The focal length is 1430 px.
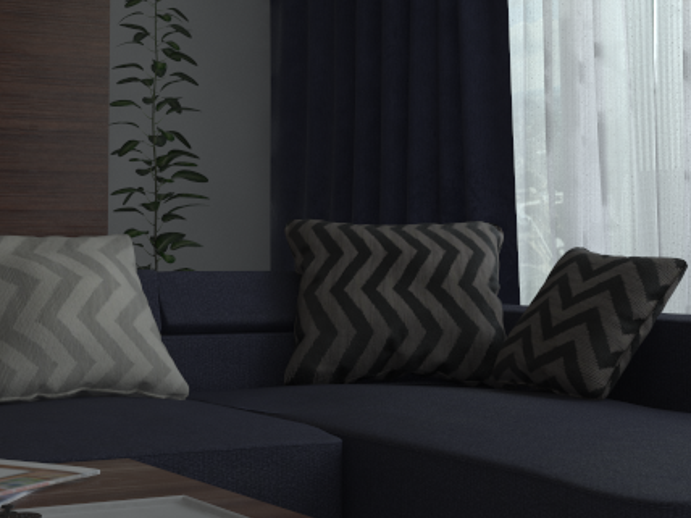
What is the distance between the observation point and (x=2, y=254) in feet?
10.8

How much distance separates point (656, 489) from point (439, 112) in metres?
2.89

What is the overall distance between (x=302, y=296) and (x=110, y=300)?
24.8 inches

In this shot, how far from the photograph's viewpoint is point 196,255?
5882 millimetres

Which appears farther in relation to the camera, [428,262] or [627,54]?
[627,54]

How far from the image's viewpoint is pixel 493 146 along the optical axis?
15.7 ft

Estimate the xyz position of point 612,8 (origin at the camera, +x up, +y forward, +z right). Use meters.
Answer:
(0.77, 4.38, 0.82)

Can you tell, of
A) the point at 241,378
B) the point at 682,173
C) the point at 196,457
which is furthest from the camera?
the point at 682,173

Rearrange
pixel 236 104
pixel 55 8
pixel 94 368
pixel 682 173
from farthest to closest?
pixel 236 104 > pixel 55 8 > pixel 682 173 > pixel 94 368

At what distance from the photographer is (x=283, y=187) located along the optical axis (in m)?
5.95

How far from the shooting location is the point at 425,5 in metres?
5.07

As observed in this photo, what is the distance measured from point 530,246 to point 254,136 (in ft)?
5.57

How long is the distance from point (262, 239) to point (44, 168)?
5.64ft

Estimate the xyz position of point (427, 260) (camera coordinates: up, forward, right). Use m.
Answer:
(0.00, 3.73, 0.21)

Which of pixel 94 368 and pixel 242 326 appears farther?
pixel 242 326

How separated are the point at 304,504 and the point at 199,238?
3.21 m

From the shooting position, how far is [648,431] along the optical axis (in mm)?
2693

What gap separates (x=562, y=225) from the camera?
4573 millimetres

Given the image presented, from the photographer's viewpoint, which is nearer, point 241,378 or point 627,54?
point 241,378

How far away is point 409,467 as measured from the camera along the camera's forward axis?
2688 mm

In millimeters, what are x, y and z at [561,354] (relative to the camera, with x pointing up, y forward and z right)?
(-211, 3302, 484)

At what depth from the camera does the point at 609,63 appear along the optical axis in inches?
172

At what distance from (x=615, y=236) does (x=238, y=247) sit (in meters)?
2.05
